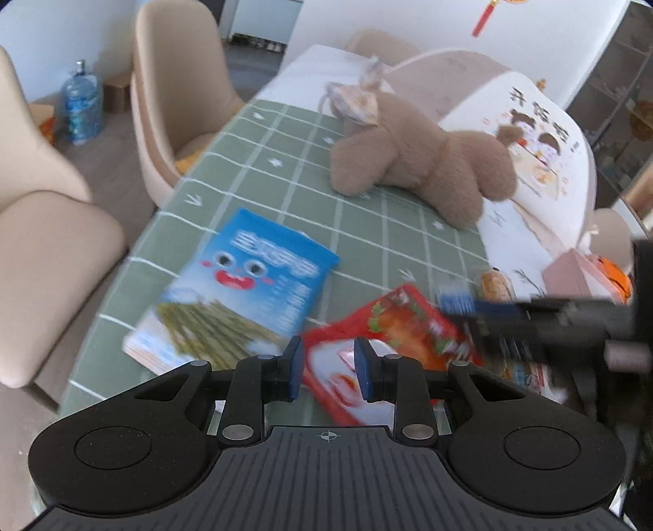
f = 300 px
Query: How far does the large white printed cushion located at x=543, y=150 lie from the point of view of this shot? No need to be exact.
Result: Approximately 0.43 m
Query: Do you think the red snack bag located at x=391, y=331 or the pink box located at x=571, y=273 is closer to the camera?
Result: The red snack bag
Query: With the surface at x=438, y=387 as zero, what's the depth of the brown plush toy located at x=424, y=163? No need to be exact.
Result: Approximately 0.22 m
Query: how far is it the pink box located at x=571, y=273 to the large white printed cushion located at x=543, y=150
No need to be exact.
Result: Approximately 0.25 m
